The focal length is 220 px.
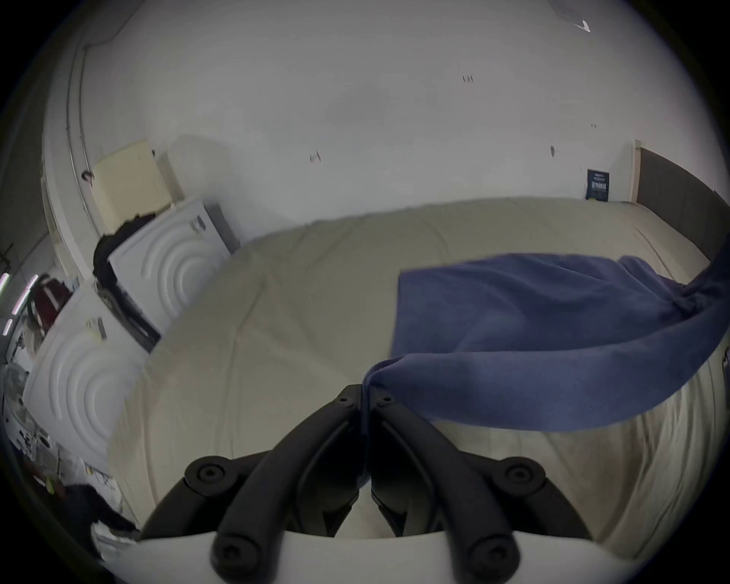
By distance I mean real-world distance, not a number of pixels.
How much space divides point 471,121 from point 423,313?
0.716m

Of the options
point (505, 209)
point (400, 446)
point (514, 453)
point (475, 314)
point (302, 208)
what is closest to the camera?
point (400, 446)

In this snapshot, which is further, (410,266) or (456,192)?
(456,192)

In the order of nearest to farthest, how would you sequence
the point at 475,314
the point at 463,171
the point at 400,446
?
the point at 400,446 → the point at 475,314 → the point at 463,171

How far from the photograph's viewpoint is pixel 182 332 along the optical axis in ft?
1.359

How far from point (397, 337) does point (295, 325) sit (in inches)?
6.72

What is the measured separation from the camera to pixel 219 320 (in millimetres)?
410

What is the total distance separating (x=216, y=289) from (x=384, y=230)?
0.496m

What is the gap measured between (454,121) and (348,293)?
688 millimetres

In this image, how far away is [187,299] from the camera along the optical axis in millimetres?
561

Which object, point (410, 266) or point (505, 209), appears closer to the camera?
point (410, 266)

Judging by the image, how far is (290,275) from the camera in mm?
473

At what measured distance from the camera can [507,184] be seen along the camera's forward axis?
25.97 inches

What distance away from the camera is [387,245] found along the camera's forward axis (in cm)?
48.1

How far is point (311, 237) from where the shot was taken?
0.620 meters

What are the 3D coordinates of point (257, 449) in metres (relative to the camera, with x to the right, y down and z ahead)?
(-0.131, 0.191, 0.197)

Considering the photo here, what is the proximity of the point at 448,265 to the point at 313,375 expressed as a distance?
289 millimetres

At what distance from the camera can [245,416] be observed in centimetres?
23.4

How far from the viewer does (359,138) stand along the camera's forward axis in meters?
0.619

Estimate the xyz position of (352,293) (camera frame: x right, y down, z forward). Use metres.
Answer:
(-0.022, 0.001, 0.377)

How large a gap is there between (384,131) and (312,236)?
437mm

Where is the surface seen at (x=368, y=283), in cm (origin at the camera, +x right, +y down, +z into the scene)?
(0.7, -1.6, 38.6)

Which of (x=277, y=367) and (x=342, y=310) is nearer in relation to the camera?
(x=277, y=367)
